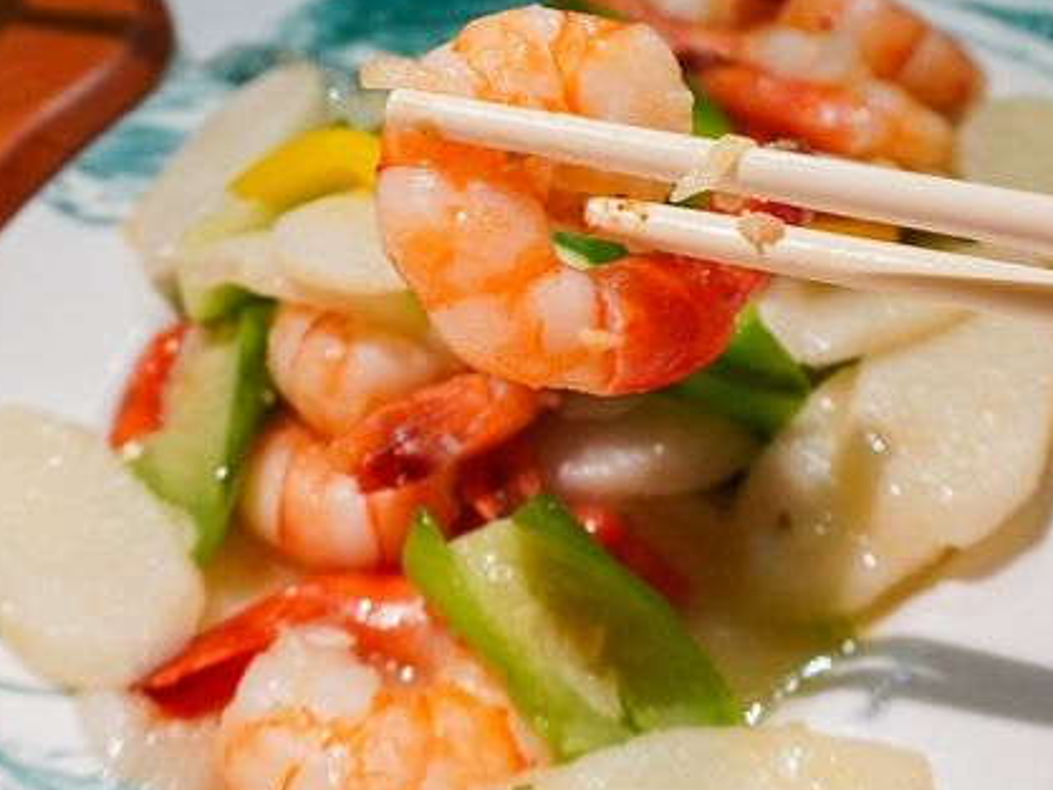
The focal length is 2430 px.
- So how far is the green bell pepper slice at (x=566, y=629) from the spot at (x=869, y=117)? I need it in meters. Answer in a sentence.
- The direct distance between the green bell pepper slice at (x=566, y=629) and the spot at (x=869, y=117) works out to 0.102 m.
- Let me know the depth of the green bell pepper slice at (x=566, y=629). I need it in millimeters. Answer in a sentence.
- In this image, the depth of the green bell pepper slice at (x=566, y=629) is roughly 334 mm.
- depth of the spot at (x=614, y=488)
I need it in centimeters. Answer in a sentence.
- The distance between the lens and the spot at (x=614, y=488) is 35.2 cm.
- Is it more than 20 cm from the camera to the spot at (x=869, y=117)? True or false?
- true
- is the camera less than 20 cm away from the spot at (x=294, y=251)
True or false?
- false
